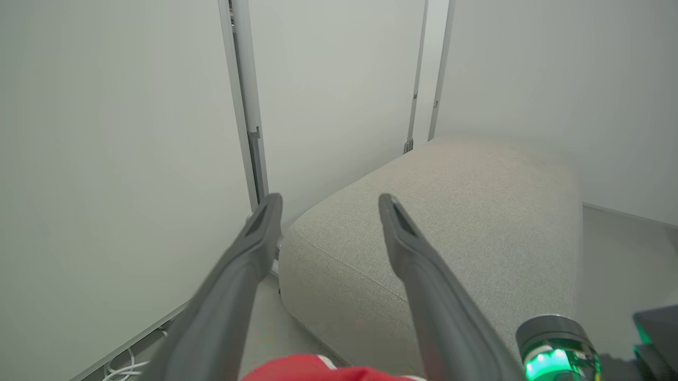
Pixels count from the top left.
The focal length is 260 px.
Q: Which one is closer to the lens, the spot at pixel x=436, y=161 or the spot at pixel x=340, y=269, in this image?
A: The spot at pixel x=340, y=269.
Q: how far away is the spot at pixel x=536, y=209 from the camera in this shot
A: 23.1 in.
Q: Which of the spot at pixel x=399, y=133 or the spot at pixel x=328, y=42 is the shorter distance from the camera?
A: The spot at pixel x=328, y=42.
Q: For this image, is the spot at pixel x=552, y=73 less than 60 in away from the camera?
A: Yes.
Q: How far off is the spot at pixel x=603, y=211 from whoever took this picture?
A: 44.2 in.
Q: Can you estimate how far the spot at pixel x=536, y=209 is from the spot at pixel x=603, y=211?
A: 36.2 in.
